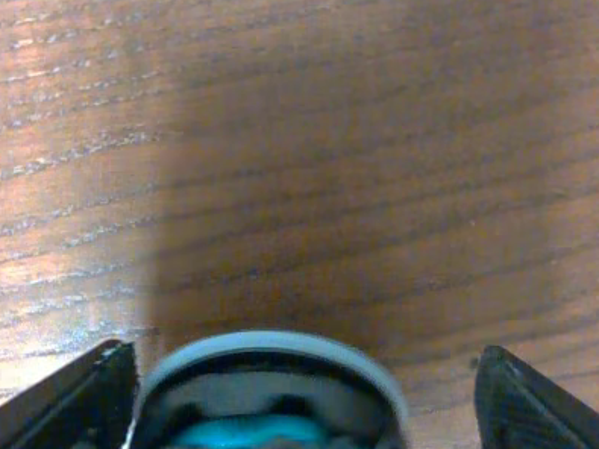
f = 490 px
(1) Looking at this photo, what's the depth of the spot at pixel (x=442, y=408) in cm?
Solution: around 11.3 cm
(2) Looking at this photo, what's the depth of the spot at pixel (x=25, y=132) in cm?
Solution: around 10.9 cm
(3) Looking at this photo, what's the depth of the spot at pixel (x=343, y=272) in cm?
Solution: around 11.1 cm
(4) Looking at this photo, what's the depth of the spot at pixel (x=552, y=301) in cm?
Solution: around 11.1 cm
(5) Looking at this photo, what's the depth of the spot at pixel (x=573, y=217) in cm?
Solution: around 11.0 cm
